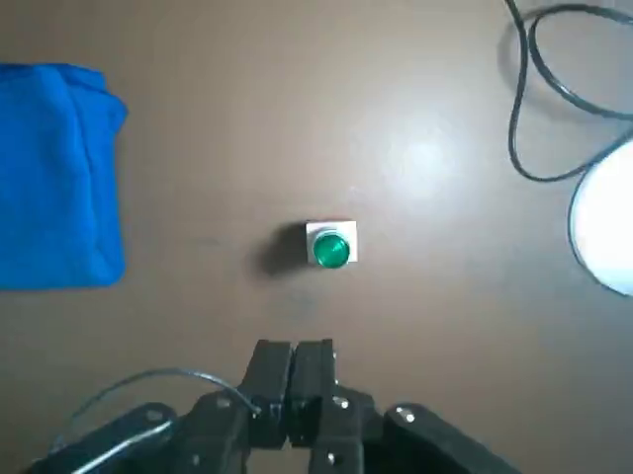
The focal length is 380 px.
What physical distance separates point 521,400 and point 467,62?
11.96 inches

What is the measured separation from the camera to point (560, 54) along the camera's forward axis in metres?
0.297

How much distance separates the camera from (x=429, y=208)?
0.322 m

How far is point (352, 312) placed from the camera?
13.42 inches

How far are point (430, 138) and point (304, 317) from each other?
187mm

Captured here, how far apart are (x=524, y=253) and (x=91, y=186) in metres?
0.361

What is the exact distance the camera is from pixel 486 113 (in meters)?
0.307

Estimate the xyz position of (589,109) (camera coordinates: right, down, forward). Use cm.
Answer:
(18.0, -8.8, 25.2)

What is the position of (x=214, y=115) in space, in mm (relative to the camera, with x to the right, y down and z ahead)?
(-86, -103, 311)

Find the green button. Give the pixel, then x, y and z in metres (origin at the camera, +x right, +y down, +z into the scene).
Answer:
(330, 248), at (0.007, 0.005, 0.250)

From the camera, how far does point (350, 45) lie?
0.982ft

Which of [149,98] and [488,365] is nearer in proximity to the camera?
[149,98]

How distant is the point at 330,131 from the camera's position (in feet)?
1.023

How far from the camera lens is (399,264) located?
1.088 ft

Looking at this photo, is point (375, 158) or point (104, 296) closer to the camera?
point (375, 158)

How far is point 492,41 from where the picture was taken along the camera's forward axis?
29.7 cm

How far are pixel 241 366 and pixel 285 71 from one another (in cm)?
26.0

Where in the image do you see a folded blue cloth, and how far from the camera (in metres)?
(53, 179), 0.294 metres

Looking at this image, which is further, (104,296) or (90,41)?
(104,296)
